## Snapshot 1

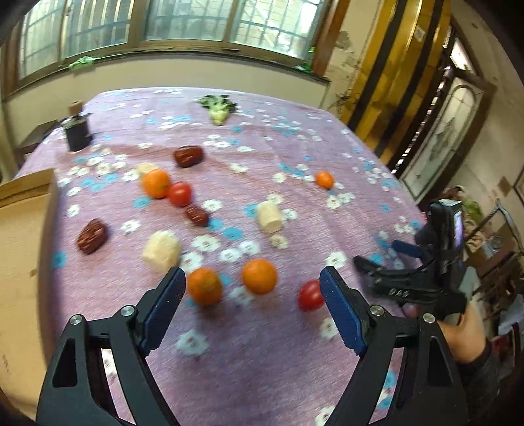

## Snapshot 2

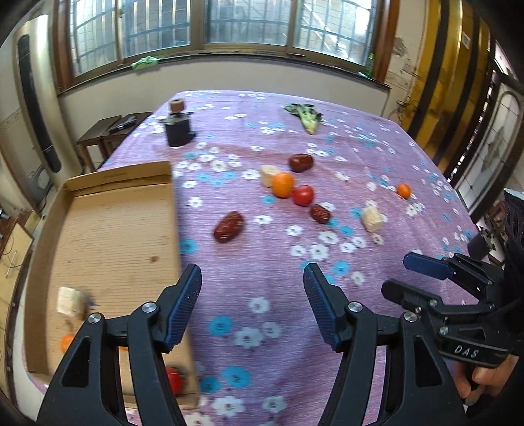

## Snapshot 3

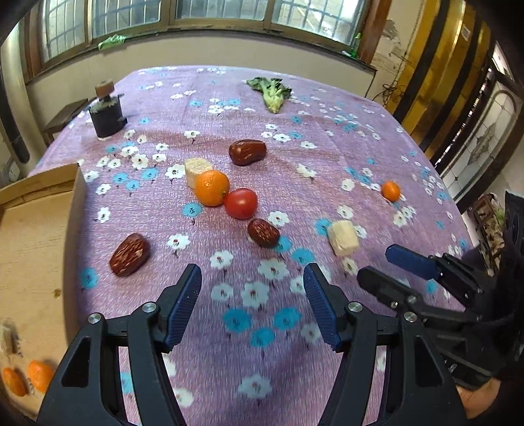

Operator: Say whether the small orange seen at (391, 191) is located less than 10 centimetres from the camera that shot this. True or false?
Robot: False.
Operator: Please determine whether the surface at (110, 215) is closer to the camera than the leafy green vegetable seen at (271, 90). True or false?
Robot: True.
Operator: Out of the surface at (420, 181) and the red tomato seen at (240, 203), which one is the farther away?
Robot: Of the surface at (420, 181) and the red tomato seen at (240, 203), the more remote from the camera is the surface at (420, 181).
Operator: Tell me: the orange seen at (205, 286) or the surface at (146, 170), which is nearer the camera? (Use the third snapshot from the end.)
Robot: Out of the orange seen at (205, 286) and the surface at (146, 170), closest to the camera is the orange seen at (205, 286).
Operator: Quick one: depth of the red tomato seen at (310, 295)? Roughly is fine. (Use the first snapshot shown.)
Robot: From where the picture was taken, the red tomato seen at (310, 295) is about 17 centimetres away.
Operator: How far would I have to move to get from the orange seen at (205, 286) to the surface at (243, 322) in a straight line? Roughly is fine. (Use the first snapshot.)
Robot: The vector from the orange seen at (205, 286) to the surface at (243, 322) has a length of 5 centimetres.
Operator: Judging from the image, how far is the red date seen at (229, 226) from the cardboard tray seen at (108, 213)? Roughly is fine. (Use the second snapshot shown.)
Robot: The cardboard tray seen at (108, 213) lies at a distance from the red date seen at (229, 226) of about 18 centimetres.
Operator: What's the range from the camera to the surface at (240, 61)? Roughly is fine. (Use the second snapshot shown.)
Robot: The surface at (240, 61) is at a depth of 101 centimetres.
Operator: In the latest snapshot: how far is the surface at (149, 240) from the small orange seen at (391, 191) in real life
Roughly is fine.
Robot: The straight-line distance between the small orange seen at (391, 191) and the surface at (149, 240) is 32 centimetres.
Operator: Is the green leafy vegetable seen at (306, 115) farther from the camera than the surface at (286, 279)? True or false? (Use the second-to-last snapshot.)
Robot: True.
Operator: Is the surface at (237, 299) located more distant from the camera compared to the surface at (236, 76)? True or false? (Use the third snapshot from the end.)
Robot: False.
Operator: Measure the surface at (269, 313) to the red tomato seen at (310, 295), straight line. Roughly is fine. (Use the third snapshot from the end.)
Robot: Taking depth into account, the surface at (269, 313) and the red tomato seen at (310, 295) are 4 centimetres apart.
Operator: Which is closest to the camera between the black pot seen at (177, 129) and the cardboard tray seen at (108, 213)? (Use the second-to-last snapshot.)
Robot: Between the black pot seen at (177, 129) and the cardboard tray seen at (108, 213), the one more in the foreground is the cardboard tray.
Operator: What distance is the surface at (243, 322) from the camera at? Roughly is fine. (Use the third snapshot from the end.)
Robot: The camera is separated from the surface at (243, 322) by 16 centimetres.
